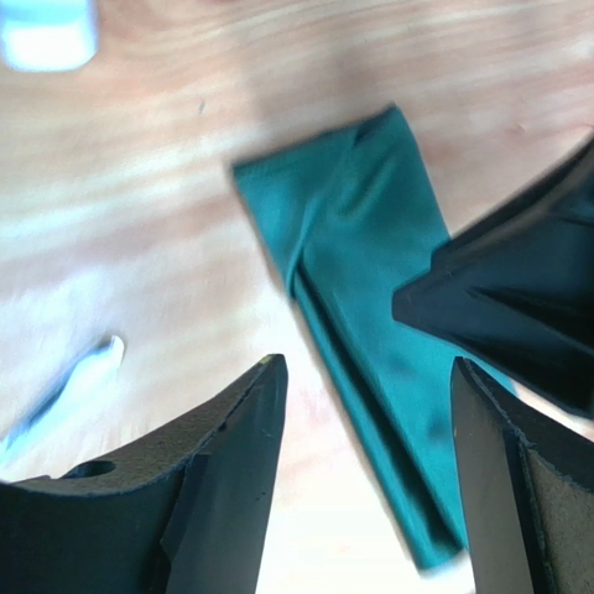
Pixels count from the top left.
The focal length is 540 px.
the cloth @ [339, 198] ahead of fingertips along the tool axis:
12.5 cm
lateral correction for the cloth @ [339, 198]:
left: 1.6 cm
